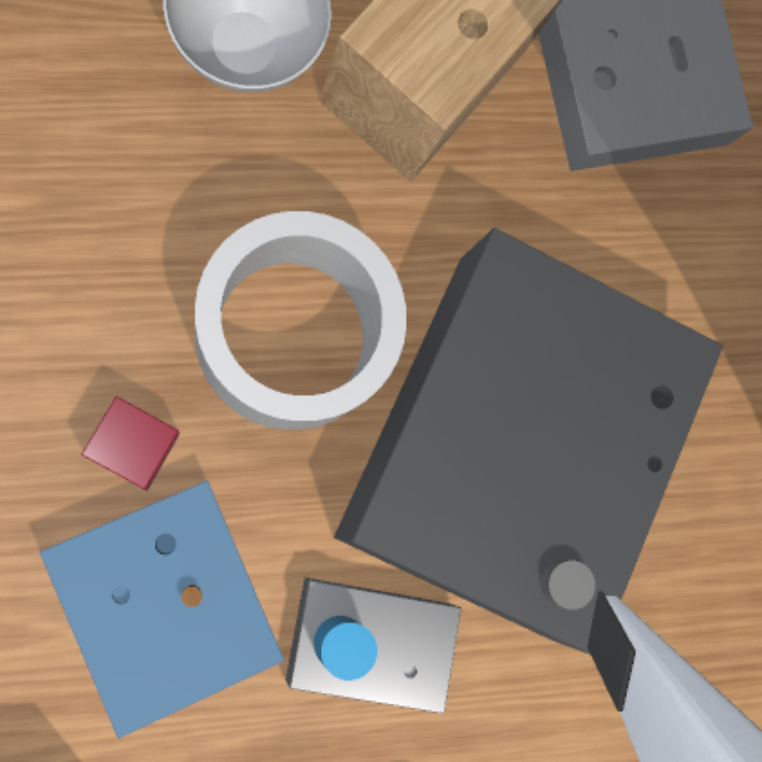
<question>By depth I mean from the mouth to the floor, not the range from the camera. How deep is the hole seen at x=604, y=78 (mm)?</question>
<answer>5</answer>
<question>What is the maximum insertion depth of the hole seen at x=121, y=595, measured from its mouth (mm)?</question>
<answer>4</answer>
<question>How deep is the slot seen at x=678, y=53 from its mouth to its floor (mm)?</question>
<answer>8</answer>
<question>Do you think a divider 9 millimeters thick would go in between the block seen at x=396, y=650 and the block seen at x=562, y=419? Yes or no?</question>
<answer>no</answer>
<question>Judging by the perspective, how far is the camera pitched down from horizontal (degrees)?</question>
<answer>75</answer>
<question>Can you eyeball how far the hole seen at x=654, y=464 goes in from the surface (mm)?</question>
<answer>12</answer>
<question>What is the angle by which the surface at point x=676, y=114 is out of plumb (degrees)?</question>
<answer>90</answer>
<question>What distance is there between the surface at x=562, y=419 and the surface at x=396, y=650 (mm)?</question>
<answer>137</answer>
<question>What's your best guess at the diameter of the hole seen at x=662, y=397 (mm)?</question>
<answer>12</answer>
